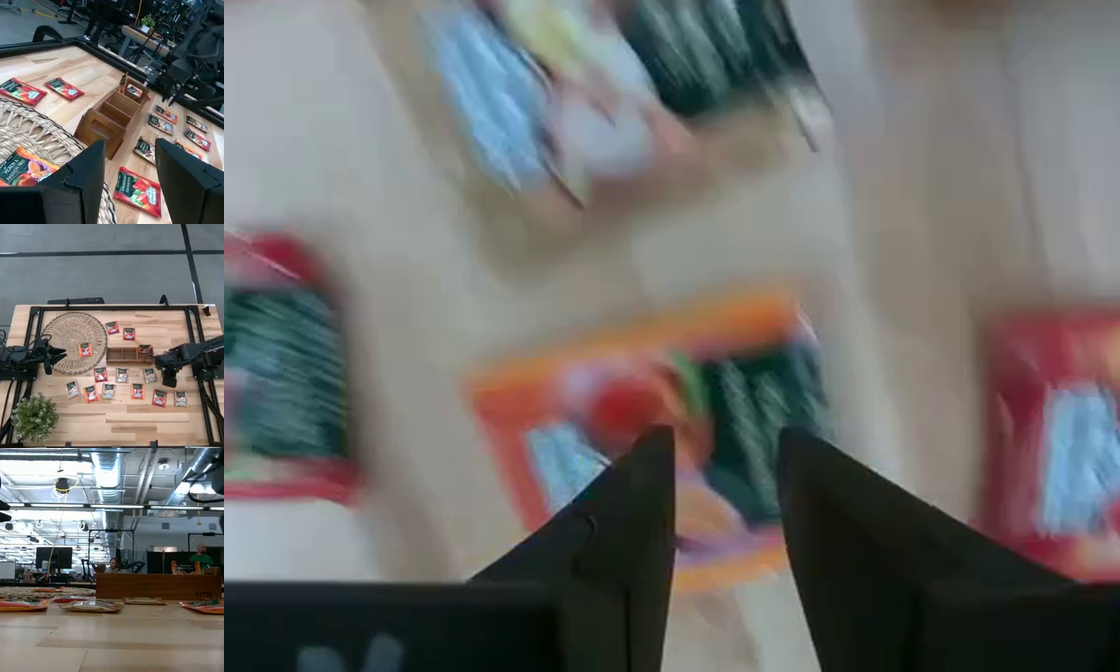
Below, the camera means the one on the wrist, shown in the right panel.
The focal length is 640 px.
Ranking the orange sachet at (739,438) and the surface at (763,55) by depth, the farther comes out as the orange sachet at (739,438).
The surface at (695,631) has a depth from the camera of 156 mm.
In terms of distance to the camera, between the surface at (885,291) and the surface at (462,520) the larger belongs to the surface at (462,520).
The surface at (524,268) appears at a camera distance of 137 mm.
The scene depth at the surface at (776,191) is 129 mm.
The surface at (634,46) lies at roughly 121 mm from the camera.
The 3D distance between the surface at (524,268) and the orange sachet at (739,438) comes to 59 mm.
The Euclidean distance from the surface at (763,55) to the surface at (885,291) measures 52 mm.
